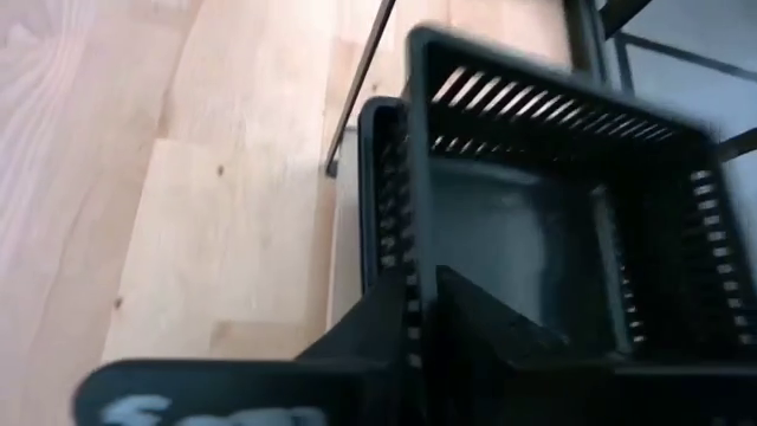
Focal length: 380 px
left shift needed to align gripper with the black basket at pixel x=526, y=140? no
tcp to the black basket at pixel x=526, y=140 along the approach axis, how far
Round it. 9 cm
